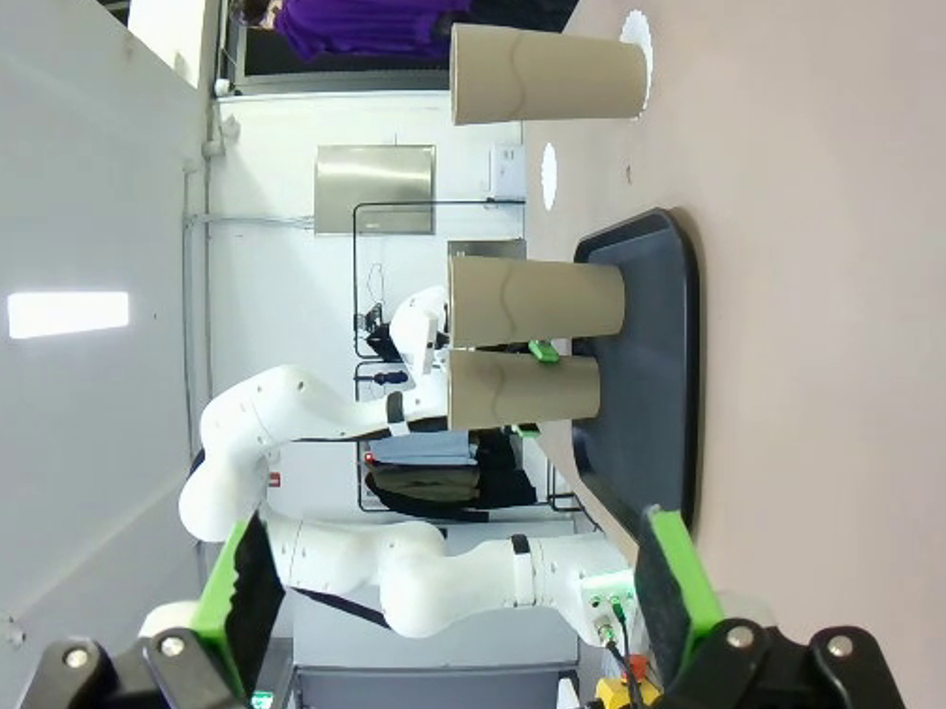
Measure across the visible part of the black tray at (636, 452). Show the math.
Physical span ≈ 26.0 cm
Edges: (635, 219), (635, 533)
Span in pixels = 533 − 219 = 314 px
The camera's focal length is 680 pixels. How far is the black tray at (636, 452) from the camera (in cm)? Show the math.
Depth = focal length × physical span ÷ span in pixels = 680 × 26.0 ÷ 314 = 56.3 cm
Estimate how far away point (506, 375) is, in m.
0.676
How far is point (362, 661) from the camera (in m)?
4.364
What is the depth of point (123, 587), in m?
3.010
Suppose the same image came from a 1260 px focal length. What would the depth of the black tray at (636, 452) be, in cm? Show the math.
Depth = focal length × physical span ÷ span in pixels = 1260 × 26.0 ÷ 314 = 104.3 cm
